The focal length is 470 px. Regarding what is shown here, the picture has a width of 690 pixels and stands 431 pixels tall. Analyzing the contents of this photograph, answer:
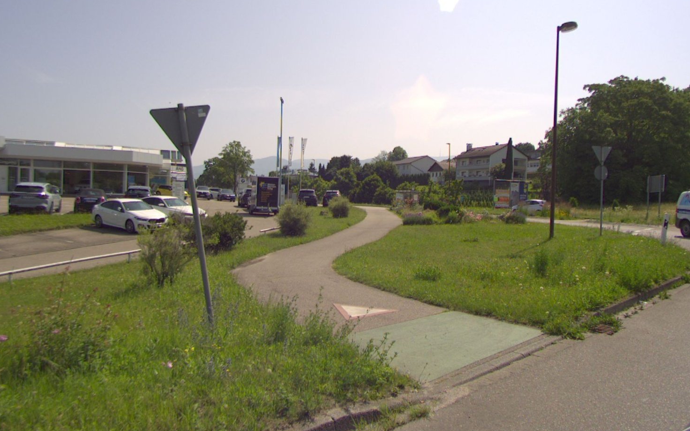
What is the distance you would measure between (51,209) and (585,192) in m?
77.4

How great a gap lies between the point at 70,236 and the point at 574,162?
77124 millimetres

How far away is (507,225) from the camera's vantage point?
23804 millimetres

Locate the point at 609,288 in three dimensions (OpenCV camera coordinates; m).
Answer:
(3.77, 0.99, 6.91)

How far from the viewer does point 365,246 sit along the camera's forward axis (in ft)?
52.7

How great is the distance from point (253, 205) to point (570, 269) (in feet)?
84.1

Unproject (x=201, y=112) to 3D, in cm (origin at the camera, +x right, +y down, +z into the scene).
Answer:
(-144, -99, 460)

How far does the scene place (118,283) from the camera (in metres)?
10.1

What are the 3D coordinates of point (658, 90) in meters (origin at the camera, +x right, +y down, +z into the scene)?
(51.01, -19.58, 78.33)

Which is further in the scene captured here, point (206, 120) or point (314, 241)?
point (314, 241)

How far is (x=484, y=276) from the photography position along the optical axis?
8.86m

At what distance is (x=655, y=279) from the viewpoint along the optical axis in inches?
310

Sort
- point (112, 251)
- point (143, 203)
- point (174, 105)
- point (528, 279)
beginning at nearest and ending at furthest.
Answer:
point (174, 105)
point (528, 279)
point (112, 251)
point (143, 203)

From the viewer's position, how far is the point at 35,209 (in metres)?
22.5

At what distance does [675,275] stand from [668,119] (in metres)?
81.2

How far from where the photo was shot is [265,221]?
27144mm

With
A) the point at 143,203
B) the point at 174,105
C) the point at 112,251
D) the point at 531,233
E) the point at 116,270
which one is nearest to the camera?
the point at 174,105

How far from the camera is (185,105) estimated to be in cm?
450

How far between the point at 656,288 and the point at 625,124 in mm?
84325

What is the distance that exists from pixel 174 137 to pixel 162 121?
0.60 ft

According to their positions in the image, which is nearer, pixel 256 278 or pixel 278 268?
pixel 256 278

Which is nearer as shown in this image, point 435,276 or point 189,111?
point 189,111

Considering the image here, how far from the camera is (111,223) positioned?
2164 centimetres
